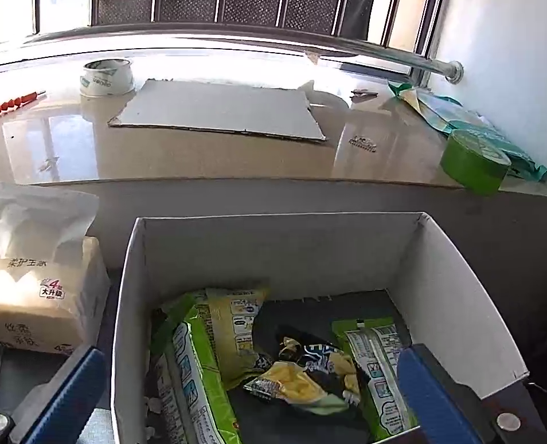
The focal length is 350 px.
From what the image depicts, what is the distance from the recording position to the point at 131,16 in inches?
22.51

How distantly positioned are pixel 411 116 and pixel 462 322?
18.74 inches

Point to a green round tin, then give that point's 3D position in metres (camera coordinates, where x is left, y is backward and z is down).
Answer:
(475,160), at (-0.267, -0.408, -0.084)

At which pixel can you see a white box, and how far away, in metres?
[461, 295], 0.289 metres

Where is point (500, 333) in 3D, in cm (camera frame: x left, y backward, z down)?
(-18.9, -23.7, 8.8)

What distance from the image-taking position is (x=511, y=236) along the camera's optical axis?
0.530 m

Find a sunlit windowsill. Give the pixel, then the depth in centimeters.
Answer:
[203,157], 36.4 centimeters

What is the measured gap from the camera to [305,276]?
354mm

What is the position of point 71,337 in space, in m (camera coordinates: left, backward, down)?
(0.170, -0.250, 0.095)

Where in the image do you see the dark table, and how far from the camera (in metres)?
(14, 370), 0.244 metres

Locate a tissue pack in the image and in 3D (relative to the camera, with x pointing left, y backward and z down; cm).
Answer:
(31, 289), at (19.7, -23.5, 5.2)

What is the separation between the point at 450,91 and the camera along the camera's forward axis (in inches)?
32.22

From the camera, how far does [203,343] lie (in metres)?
0.259

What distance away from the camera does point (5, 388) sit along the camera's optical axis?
0.749 ft

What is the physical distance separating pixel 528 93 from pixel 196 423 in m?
0.823

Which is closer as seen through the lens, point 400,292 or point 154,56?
point 400,292

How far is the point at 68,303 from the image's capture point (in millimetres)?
240

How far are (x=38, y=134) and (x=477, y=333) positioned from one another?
0.530 m

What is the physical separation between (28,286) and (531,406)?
546 millimetres

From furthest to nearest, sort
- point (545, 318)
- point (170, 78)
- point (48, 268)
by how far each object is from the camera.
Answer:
point (545, 318), point (170, 78), point (48, 268)

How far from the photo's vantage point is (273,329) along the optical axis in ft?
1.113

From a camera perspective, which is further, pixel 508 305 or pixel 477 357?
pixel 508 305
